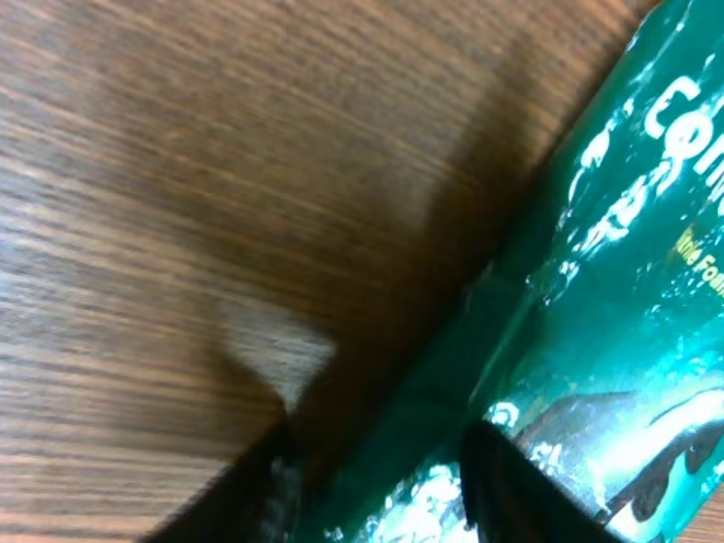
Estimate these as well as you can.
Prompt: Let me know the depth of the point at (331, 320). Tell me briefly.
Response: The point at (331, 320) sits about 3.6 inches away.

Prompt: Let me know the depth of the point at (192, 92). Tell me briefly.
Response: The point at (192, 92) sits about 2.8 inches away.

Prompt: Let me know the depth of the point at (388, 474). Tell me briefly.
Response: The point at (388, 474) sits about 3.6 inches away.

Prompt: Let me know the depth of the point at (573, 39). Tell me briefly.
Response: The point at (573, 39) sits about 3.4 inches away.

